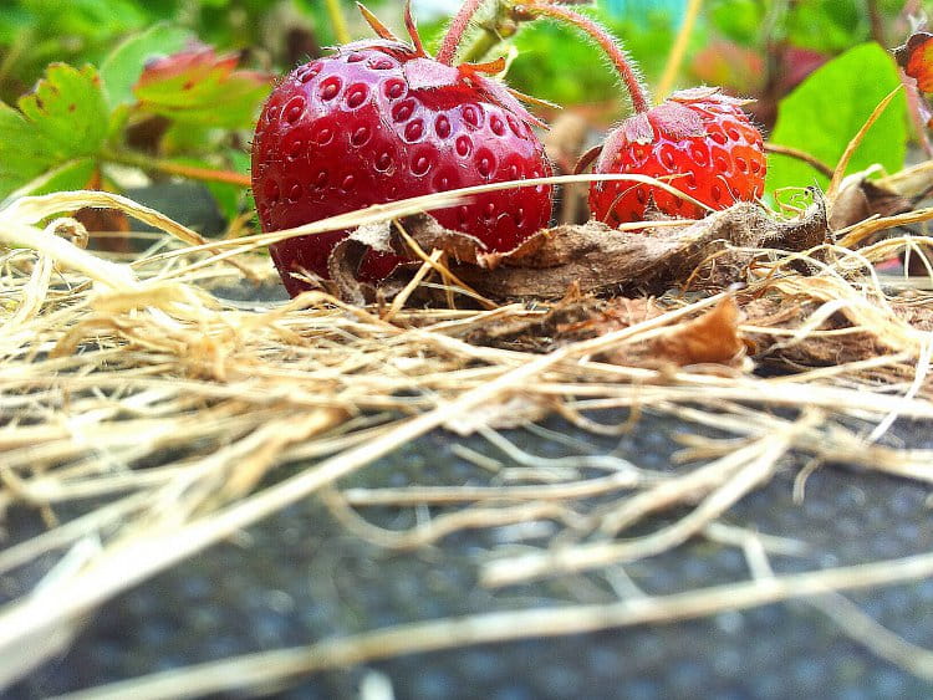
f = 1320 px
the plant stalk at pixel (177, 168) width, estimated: 0.2 centimetres.
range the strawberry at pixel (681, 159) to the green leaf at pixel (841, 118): 5.6 centimetres.
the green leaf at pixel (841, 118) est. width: 2.5 centimetres.
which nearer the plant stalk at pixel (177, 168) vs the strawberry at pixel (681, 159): The strawberry.
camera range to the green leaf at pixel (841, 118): 19.4 centimetres.
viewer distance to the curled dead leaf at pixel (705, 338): 12.1 centimetres.
